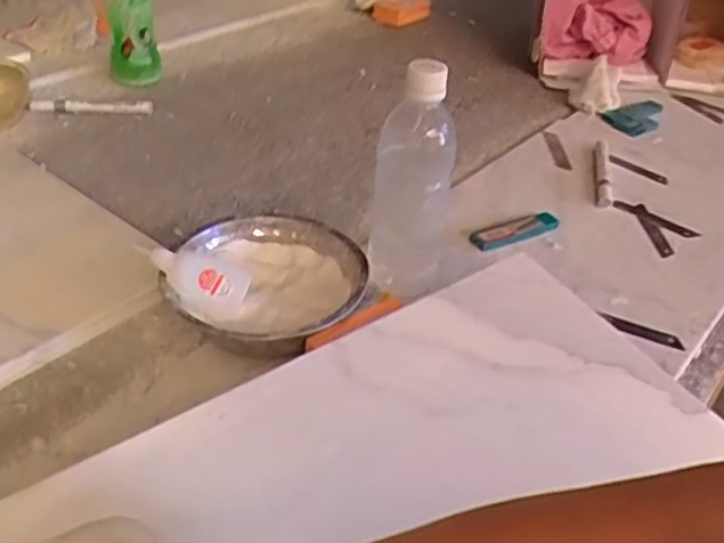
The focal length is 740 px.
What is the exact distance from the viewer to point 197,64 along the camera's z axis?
107.9 cm

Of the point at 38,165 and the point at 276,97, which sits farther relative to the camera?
the point at 276,97

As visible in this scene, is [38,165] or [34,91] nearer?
[38,165]

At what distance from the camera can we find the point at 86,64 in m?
1.035

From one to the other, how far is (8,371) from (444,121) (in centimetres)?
38.3

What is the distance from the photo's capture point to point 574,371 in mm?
576

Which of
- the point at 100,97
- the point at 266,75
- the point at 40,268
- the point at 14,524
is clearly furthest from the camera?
the point at 266,75

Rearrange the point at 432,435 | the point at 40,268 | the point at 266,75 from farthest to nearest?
the point at 266,75 > the point at 40,268 > the point at 432,435

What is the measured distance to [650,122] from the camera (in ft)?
3.263

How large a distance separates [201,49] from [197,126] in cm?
24.3

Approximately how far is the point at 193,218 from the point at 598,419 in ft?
1.444

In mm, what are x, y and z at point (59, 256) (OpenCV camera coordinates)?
(-269, -14, 660)

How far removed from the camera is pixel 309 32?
1.189m

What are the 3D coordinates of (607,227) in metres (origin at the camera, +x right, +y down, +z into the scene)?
(0.261, -0.047, 0.788)

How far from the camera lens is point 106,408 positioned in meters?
0.543

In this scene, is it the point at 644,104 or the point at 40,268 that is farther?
the point at 644,104

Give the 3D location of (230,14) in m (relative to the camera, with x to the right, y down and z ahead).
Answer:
(-0.272, -0.532, 1.534)

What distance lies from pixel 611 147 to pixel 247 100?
47.7 cm

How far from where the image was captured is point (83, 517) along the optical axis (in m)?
0.405

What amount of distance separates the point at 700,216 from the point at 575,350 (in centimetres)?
31.4

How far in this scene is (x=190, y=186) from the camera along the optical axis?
32.22 inches

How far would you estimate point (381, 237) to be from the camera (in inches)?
25.12

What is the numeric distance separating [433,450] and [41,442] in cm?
27.2
